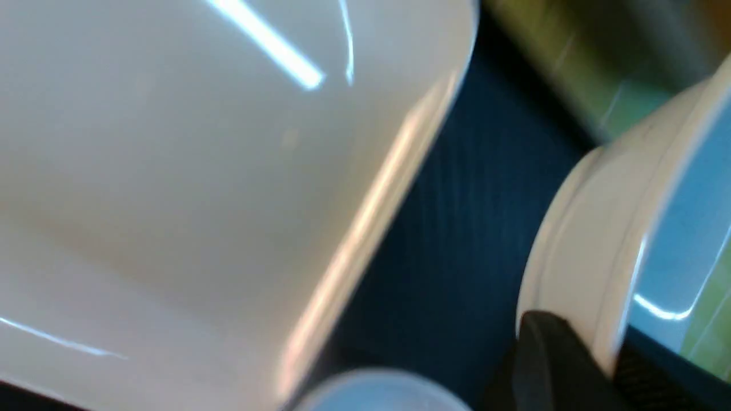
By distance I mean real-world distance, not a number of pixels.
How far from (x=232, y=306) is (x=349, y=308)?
0.175 feet

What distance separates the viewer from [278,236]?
0.729 feet

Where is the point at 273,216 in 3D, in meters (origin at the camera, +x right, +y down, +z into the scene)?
(-0.043, 0.001, 0.220)

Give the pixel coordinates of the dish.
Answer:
[594,229]

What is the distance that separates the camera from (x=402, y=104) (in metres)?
0.23

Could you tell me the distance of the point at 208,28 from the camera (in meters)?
0.20

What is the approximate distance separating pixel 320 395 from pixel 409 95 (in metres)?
0.14

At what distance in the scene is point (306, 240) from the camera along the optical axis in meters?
0.23

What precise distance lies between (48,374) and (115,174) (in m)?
0.08

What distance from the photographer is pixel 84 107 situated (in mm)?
192

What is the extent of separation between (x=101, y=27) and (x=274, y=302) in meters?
0.13

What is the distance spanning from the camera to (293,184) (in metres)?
0.22

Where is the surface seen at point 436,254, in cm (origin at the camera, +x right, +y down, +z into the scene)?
(3.0, 1.9, 25.5)

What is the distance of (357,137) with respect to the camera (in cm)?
22.9

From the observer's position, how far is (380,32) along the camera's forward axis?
0.726ft
